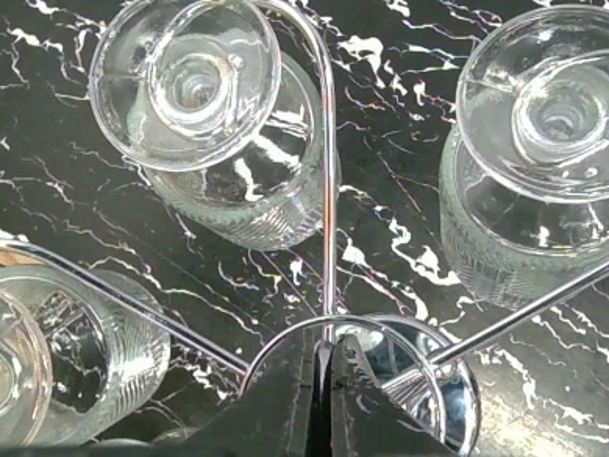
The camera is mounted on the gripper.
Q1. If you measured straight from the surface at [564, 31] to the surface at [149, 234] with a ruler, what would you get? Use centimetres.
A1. 41.7

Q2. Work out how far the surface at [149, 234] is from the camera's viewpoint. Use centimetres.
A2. 52.3

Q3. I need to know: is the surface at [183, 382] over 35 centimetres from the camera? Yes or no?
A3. Yes.

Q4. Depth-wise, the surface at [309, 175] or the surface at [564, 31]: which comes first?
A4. surface at [564, 31]

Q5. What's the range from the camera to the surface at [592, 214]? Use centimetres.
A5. 16.2

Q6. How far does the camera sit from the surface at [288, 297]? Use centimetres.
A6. 50.1

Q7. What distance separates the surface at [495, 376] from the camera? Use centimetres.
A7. 47.3

